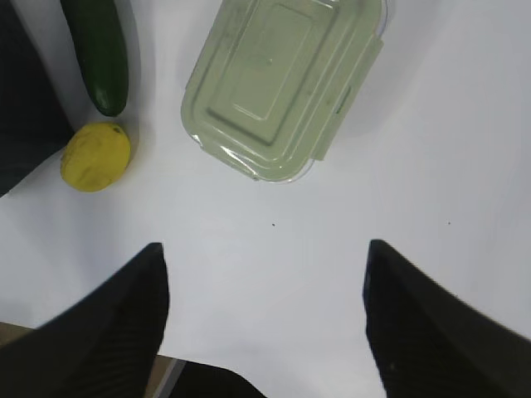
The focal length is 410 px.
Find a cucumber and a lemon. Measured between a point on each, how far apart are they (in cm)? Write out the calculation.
Cucumber: at (93, 20), depth ≈ 33.0 cm
Lemon: at (94, 161), depth ≈ 33.1 cm
Gap across the image ≈ 11.3 cm
Depth gap = 33.1 − 33.0 = 0.1 cm
Straight-line distance = √(gap across the image² + depth gap²) = √(11.3² + 0.1²) = 11.3 cm
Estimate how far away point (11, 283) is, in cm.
43.5
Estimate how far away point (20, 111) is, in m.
0.341
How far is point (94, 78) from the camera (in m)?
0.331
